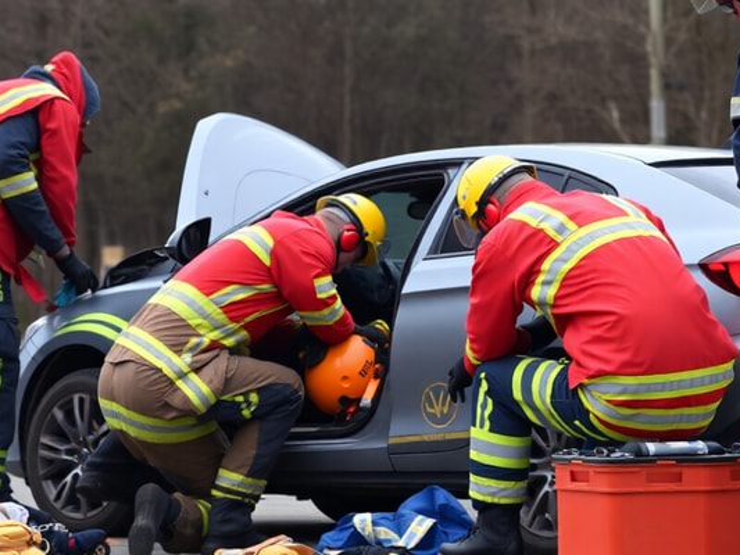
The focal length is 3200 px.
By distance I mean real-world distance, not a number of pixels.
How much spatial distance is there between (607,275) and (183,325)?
2.51 m

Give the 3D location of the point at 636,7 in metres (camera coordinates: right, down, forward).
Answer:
(4.02, -4.07, 48.19)

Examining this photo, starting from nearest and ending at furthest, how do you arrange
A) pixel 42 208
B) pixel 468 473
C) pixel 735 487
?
pixel 735 487
pixel 468 473
pixel 42 208

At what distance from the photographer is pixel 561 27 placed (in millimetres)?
49007

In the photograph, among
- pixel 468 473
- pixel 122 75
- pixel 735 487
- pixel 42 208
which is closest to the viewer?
pixel 735 487

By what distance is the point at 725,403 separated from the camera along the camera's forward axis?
10296 mm

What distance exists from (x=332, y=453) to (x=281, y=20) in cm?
4973

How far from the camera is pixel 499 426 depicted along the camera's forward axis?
10.4 meters

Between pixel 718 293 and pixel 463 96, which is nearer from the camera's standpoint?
pixel 718 293

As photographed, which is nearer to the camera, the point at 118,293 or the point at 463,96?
the point at 118,293

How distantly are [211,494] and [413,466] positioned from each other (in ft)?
3.20

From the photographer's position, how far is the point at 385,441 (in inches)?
466

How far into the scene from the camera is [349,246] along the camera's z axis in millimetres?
12086

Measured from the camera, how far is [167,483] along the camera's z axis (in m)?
13.4

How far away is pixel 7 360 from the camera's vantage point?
44.5ft

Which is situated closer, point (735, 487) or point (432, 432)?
point (735, 487)

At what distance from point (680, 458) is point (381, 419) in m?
2.94

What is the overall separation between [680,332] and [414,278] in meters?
2.03

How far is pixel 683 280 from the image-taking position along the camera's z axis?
10129 mm

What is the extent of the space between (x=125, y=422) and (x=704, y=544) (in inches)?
149

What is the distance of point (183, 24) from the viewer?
2493 inches

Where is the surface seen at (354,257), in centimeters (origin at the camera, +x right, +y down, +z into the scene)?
(-6, -8, 1224)

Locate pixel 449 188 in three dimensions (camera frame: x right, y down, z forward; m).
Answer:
(0.30, -0.34, 12.01)
